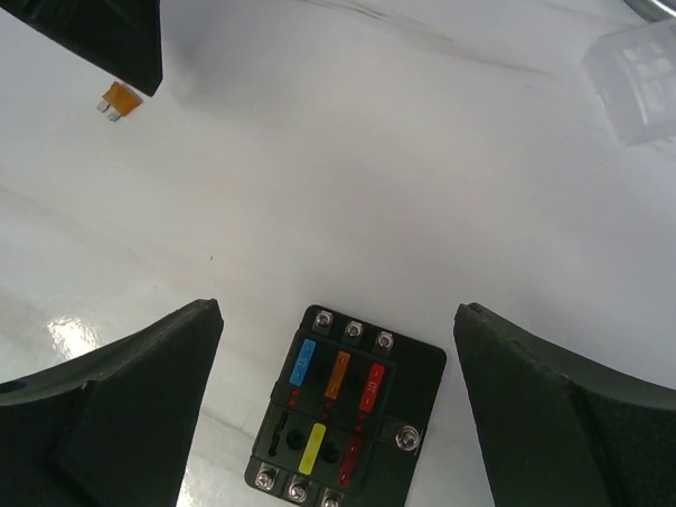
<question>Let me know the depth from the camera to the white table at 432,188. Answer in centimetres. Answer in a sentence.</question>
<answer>From where the picture was taken, the white table at 432,188 is about 23.0 cm away.</answer>
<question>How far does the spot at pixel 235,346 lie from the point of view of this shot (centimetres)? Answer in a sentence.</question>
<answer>Relative to the camera, the spot at pixel 235,346 sits at a depth of 21.1 cm.</answer>
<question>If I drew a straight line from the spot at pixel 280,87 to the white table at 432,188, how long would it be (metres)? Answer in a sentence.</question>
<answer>Going straight from the spot at pixel 280,87 to the white table at 432,188 covers 0.103 m.</answer>
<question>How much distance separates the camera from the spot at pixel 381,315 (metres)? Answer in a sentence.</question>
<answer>From where the picture was taken, the spot at pixel 381,315 is about 0.213 m away.</answer>
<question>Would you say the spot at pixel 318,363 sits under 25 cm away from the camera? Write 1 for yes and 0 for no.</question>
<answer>1</answer>
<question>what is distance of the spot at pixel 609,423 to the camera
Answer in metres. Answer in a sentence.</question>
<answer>From the lens, the spot at pixel 609,423 is about 0.065 m away.</answer>
